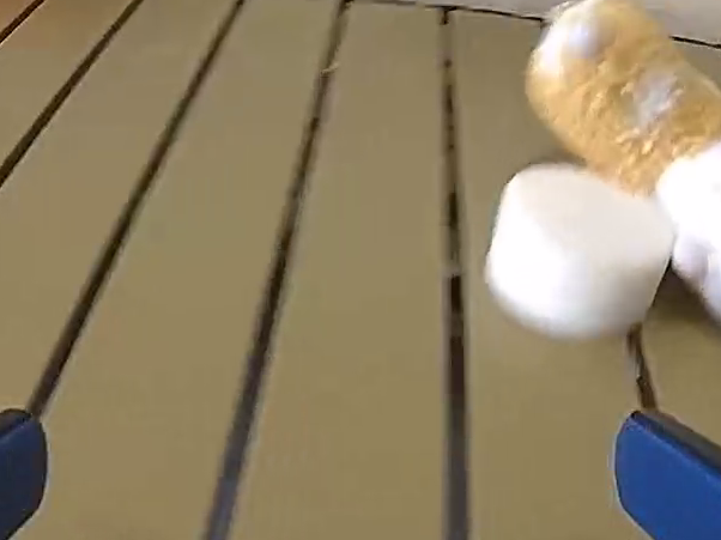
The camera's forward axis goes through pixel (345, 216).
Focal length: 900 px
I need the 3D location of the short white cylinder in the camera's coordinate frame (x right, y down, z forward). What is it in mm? (75, 22, 273)
